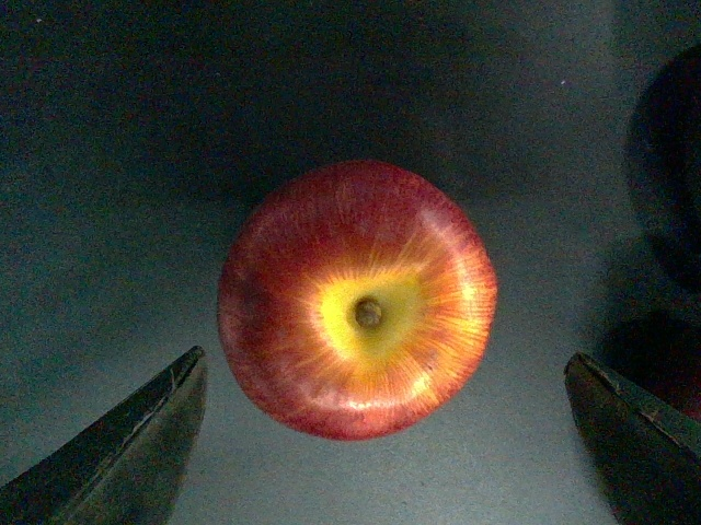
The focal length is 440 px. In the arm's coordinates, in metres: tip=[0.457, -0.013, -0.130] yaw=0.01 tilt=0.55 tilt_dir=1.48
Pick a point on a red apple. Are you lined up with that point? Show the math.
Red apple: pixel (358, 301)
Going straight down, the gripper lands at: (385, 365)
Offset right in the image ≈ -0.006 m
Offset up in the image ≈ 0.015 m
Image right, in the arm's axes = (cos(yaw), sin(yaw)) = (cos(0.01), sin(0.01)) = (1.000, 0.010)
Image up, in the arm's axes = (-sin(yaw), cos(yaw)) = (-0.010, 1.000)
Move = offset right · image right + offset up · image up = -0.006 · (1.000, 0.010) + 0.015 · (-0.010, 1.000) = (-0.006, 0.015) m
New position = tip + move = (0.457, -0.013) + (-0.006, 0.015) = (0.451, 0.002) m
Length of the move = √((-0.006)² + 0.015²) = 0.016 m
Lined up (within 0.02 m)? 0.016 < 0.02, so yes
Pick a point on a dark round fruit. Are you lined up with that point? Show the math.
Dark round fruit: pixel (670, 164)
Going straight down, the gripper lands at: (385, 365)
Offset right in the image ≈ 0.115 m
Offset up in the image ≈ 0.064 m
Image right, in the arm's axes = (cos(yaw), sin(yaw)) = (cos(0.01), sin(0.01)) = (1.000, 0.010)
Image up, in the arm's axes = (-sin(yaw), cos(yaw)) = (-0.010, 1.000)
Move = offset right · image right + offset up · image up = 0.115 · (1.000, 0.010) + 0.064 · (-0.010, 1.000) = (0.114, 0.065) m
New position = tip + move = (0.457, -0.013) + (0.114, 0.065) = (0.571, 0.052) m
Length of the move = √(0.114² + 0.065²) = 0.131 m
Lined up (within 0.02 m)? 0.131 ≥ 0.02, so no
